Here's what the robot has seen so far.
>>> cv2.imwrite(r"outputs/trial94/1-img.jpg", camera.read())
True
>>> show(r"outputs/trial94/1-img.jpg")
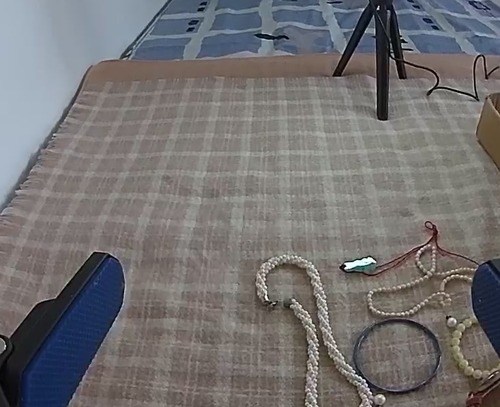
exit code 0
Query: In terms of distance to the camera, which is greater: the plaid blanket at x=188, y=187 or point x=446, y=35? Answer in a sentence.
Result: Of the plaid blanket at x=188, y=187 and point x=446, y=35, the camera is farther from point x=446, y=35.
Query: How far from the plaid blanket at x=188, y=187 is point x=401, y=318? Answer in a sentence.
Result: The distance of point x=401, y=318 from the plaid blanket at x=188, y=187 is about 26.9 centimeters.
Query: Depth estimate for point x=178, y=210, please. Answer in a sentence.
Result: The camera sees point x=178, y=210 at a depth of 45.0 centimeters.
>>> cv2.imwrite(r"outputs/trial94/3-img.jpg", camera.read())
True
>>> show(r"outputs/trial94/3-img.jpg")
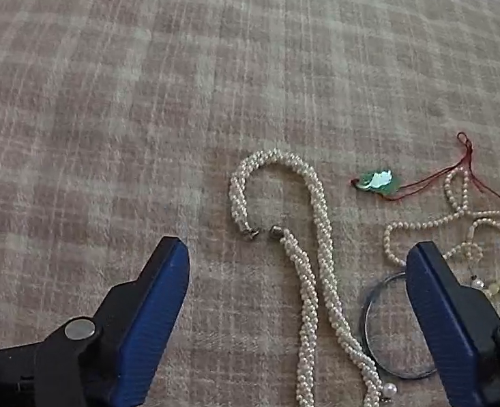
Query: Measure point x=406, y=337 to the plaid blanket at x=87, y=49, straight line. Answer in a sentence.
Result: The segment joining point x=406, y=337 and the plaid blanket at x=87, y=49 has a length of 27.7 centimeters.
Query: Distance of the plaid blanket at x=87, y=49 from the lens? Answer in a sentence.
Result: The distance between the lens and the plaid blanket at x=87, y=49 is 25.8 centimeters.
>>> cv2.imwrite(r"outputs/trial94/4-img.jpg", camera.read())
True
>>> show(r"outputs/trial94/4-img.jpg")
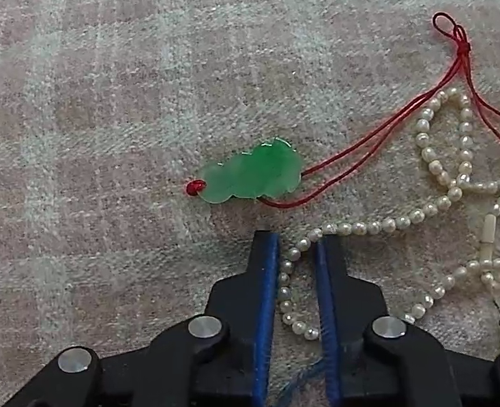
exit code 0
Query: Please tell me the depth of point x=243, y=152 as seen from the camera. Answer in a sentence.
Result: Looking through the camera, point x=243, y=152 is about 12.6 centimeters away.
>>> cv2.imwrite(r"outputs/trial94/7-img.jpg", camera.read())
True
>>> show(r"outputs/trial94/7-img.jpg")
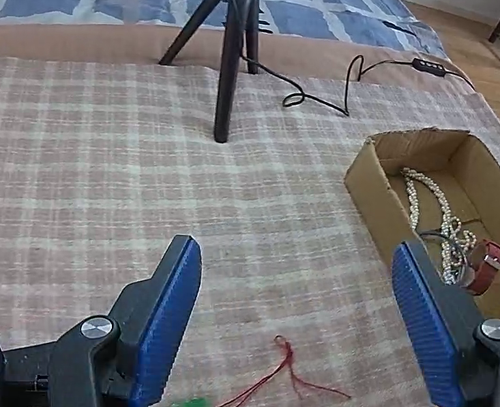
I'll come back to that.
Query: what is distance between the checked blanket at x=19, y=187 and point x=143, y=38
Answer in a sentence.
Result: The estimated distance from point x=143, y=38 to the checked blanket at x=19, y=187 is 27.1 centimeters.
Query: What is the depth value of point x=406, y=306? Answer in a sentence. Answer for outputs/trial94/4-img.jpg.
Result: Point x=406, y=306 lies at roughly 11.8 centimeters from the camera.
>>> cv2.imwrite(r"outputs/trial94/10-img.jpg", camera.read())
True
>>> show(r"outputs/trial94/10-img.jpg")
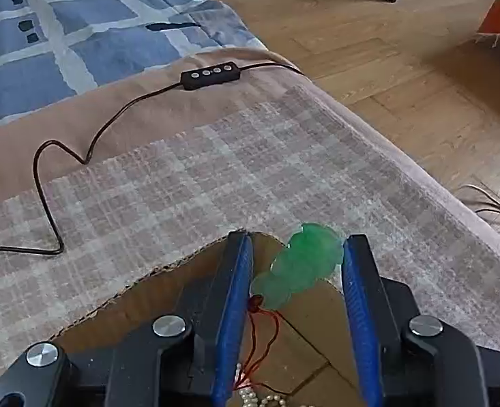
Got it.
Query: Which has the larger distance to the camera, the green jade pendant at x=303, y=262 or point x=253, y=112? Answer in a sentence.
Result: Between the green jade pendant at x=303, y=262 and point x=253, y=112, the object deeper in the scene is point x=253, y=112.
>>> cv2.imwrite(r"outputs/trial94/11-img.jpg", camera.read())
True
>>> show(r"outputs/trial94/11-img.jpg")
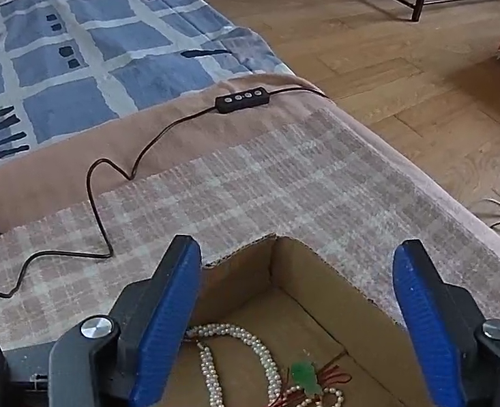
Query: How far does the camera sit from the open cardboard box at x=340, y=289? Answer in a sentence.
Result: The distance from the camera to the open cardboard box at x=340, y=289 comes out to 28.5 centimeters.
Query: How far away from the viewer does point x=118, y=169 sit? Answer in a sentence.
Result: The estimated depth of point x=118, y=169 from the camera is 40.6 centimeters.
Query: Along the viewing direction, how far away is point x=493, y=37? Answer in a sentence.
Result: Point x=493, y=37 is at a depth of 155.2 centimeters.
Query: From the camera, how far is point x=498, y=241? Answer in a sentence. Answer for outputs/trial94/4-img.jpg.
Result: By my estimate, point x=498, y=241 is 12.1 centimeters from the camera.
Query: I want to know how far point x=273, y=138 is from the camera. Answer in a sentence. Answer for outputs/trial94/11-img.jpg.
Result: Measured from the camera, point x=273, y=138 is 47.1 centimeters away.
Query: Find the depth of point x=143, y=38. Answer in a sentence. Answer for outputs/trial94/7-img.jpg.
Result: The distance from the camera to point x=143, y=38 comes out to 50.7 centimeters.
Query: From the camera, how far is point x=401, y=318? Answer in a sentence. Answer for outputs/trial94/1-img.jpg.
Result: Seen from the camera, point x=401, y=318 lies at a depth of 33.5 centimeters.
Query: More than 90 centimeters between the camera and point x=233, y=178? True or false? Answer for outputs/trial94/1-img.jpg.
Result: False
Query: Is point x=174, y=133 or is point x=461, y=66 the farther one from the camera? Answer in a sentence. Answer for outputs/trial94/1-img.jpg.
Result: Of the two, point x=174, y=133 and point x=461, y=66, the farther is point x=461, y=66.
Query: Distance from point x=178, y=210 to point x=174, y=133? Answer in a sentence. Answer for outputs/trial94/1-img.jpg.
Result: Measured point to point, point x=174, y=133 and point x=178, y=210 are 15.2 centimeters apart.
